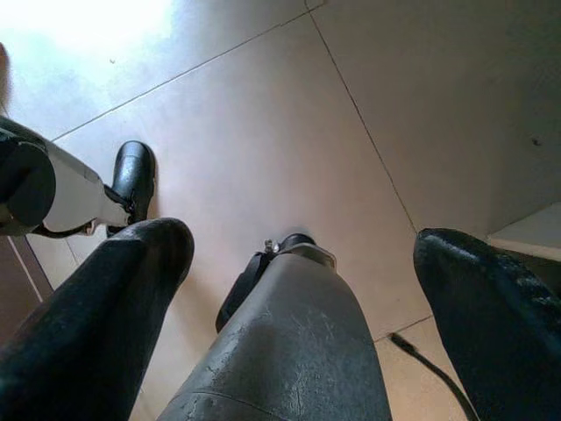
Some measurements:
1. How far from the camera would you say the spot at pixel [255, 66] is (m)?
0.606 meters
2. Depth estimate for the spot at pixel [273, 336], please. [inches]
5.2 inches
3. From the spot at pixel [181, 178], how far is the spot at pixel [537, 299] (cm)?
61.9 centimeters
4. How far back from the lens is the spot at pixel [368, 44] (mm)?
591 millimeters
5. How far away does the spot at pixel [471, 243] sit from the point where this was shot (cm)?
8.0 centimeters
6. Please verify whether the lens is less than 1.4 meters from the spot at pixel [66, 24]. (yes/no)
yes
